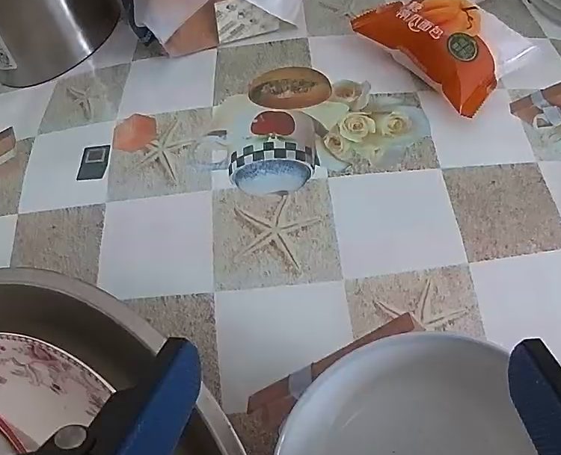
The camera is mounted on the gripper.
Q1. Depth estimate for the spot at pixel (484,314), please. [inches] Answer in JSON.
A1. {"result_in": 8.2}

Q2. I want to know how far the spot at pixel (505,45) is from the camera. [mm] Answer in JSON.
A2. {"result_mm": 254}

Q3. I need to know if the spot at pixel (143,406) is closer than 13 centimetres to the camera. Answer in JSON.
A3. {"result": true}

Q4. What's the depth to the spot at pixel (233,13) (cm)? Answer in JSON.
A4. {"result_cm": 28.0}

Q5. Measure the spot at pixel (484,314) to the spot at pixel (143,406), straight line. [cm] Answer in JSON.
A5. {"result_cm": 17.8}

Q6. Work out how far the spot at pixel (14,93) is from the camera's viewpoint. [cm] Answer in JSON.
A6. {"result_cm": 31.6}

